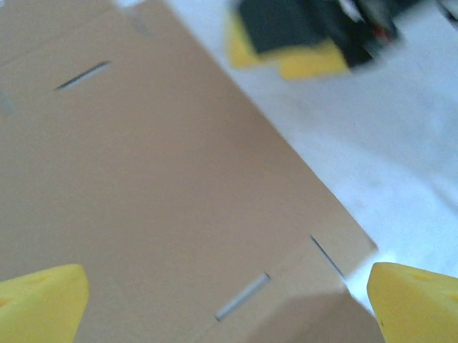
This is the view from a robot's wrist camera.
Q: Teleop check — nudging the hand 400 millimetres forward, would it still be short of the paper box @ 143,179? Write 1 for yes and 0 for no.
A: 0
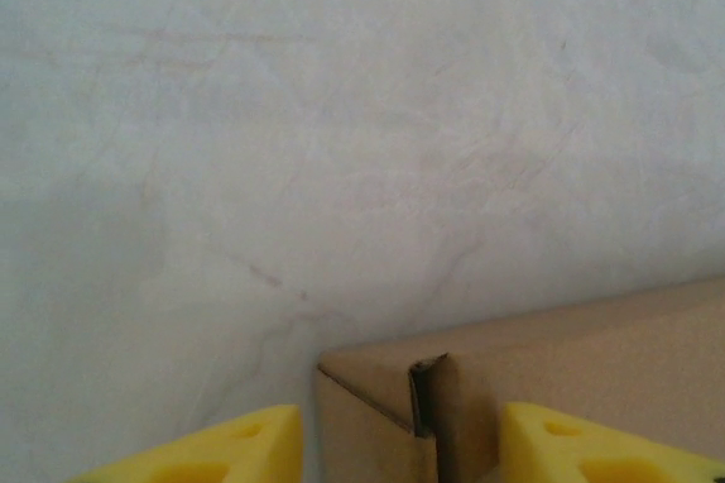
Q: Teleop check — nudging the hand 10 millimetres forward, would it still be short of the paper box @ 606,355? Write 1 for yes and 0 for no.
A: 1
